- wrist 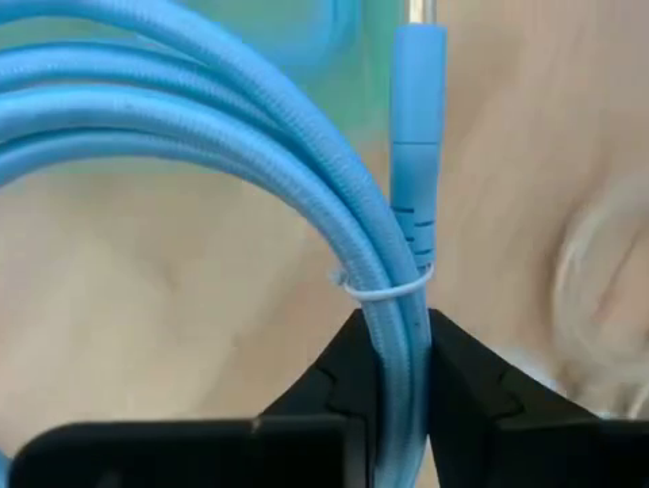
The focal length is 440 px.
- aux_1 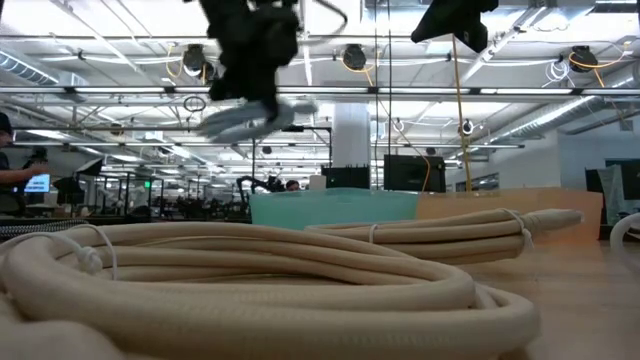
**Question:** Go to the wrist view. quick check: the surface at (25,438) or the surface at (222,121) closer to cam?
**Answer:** the surface at (222,121)

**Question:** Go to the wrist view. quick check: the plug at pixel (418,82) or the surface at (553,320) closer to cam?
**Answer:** the plug at pixel (418,82)

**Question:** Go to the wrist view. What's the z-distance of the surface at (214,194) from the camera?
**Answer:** 24.5 centimeters

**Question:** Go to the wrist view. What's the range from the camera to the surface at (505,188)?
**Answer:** 27.3 centimeters

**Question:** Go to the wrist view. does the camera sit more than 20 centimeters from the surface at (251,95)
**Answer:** no

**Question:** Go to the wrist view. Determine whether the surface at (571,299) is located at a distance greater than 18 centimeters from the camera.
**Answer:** yes

